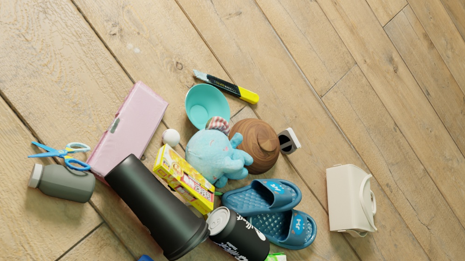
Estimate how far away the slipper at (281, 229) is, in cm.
104.6
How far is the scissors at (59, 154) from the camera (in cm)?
80.3
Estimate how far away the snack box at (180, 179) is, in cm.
87.0
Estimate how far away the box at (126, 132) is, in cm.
89.6
